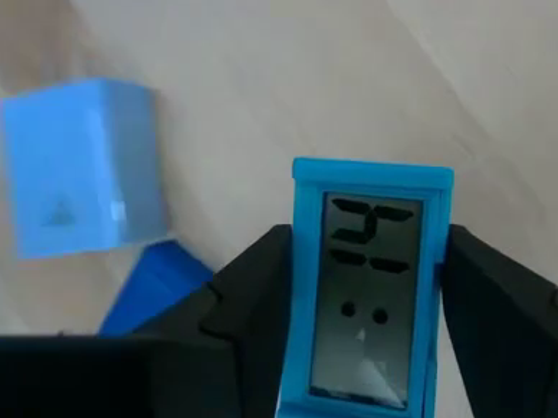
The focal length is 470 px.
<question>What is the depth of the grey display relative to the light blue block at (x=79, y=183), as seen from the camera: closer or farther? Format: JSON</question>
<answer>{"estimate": "closer"}</answer>
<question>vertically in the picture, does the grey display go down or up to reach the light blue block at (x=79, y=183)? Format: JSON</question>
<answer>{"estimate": "up"}</answer>
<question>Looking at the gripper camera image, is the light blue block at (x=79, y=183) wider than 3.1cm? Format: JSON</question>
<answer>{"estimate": true}</answer>
